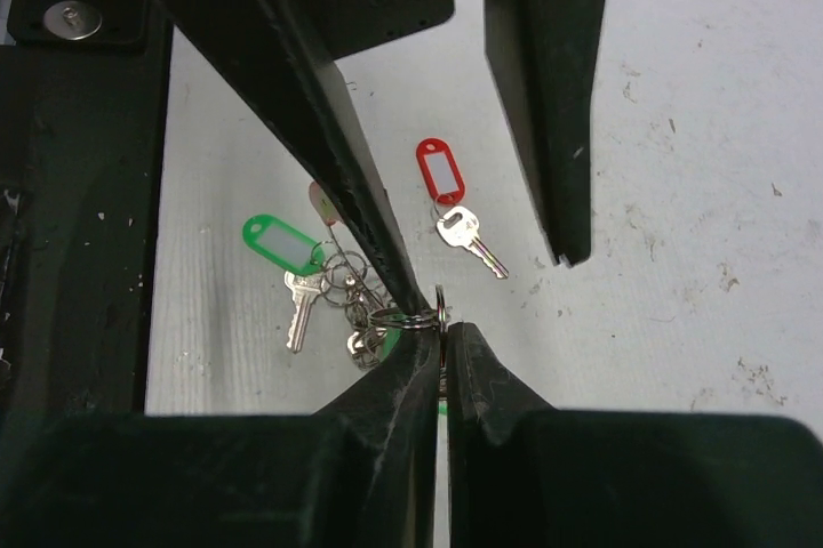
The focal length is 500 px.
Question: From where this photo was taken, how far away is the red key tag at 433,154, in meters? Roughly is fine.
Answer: 0.32 m

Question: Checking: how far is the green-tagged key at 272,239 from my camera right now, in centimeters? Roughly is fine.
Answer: 28 cm

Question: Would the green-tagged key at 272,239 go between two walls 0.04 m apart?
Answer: Yes

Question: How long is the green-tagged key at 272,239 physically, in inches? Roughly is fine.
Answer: 2 in

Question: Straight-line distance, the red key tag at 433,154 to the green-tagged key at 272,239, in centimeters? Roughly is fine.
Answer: 11 cm

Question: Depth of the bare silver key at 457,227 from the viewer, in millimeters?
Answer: 304 mm

